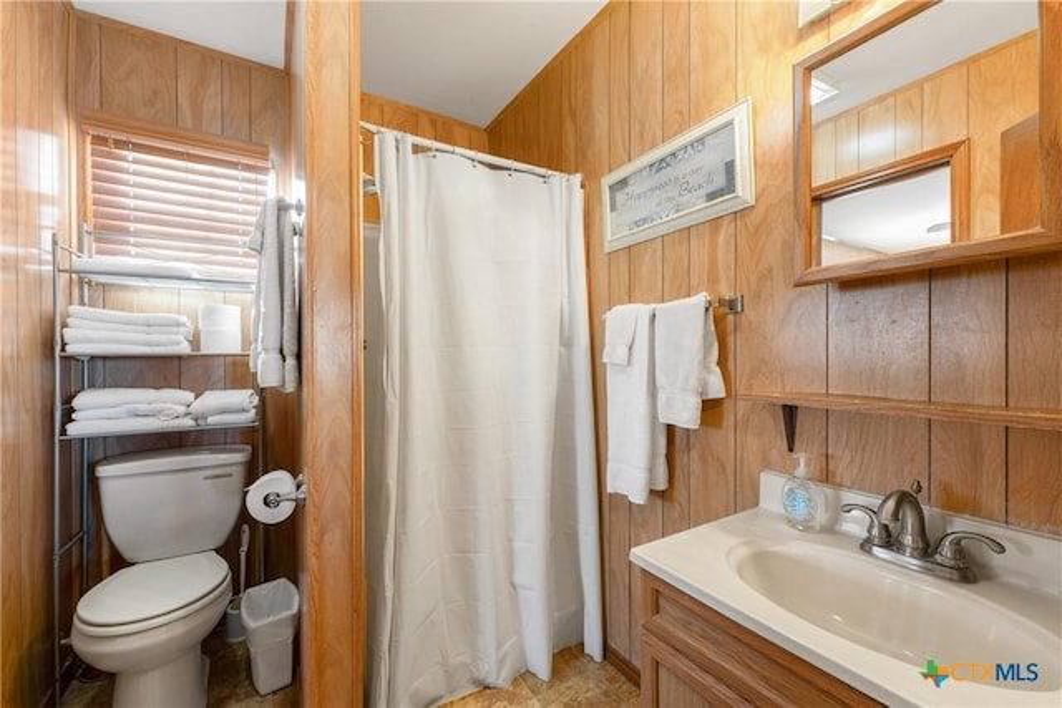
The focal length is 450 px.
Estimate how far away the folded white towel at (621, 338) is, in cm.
148.2
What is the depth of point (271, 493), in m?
1.293
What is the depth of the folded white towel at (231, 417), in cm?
175.6
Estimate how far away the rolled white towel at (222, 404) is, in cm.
173.9
